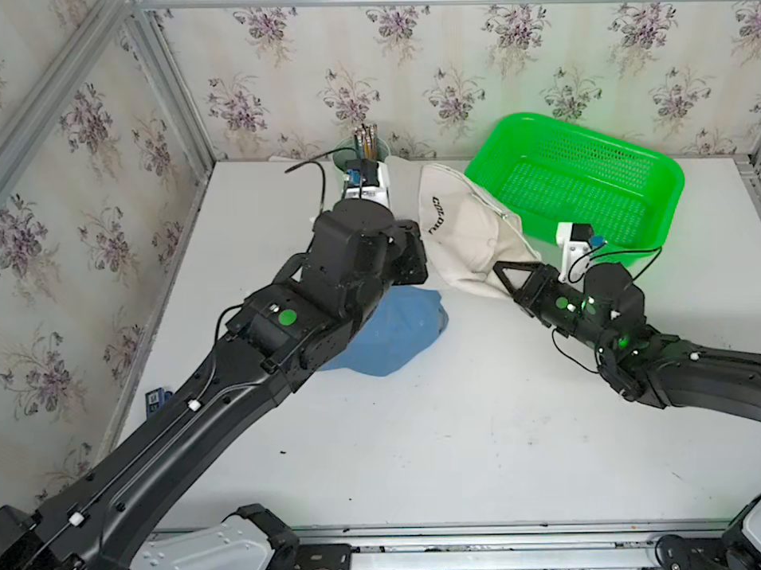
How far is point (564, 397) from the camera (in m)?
0.898
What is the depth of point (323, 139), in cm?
122.4
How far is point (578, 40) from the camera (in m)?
1.074
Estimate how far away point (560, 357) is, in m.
0.766
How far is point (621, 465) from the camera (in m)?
0.839
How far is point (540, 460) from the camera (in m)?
0.846
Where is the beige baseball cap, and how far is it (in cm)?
(466, 233), 86.0 cm
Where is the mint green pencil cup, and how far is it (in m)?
(355, 169), 0.604 m
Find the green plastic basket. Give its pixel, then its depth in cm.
(627, 199), 115.9 cm
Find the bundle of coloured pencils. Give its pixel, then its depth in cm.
(366, 137), 102.2 cm
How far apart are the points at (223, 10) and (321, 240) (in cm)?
69.7
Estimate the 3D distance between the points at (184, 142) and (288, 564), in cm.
83.7
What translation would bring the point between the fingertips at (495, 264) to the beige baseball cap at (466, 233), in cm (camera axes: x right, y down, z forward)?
-4.1, -4.4, 2.2
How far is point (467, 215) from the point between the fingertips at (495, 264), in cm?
8.6
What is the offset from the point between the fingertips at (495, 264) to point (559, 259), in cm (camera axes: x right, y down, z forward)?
8.4, -1.1, -5.6
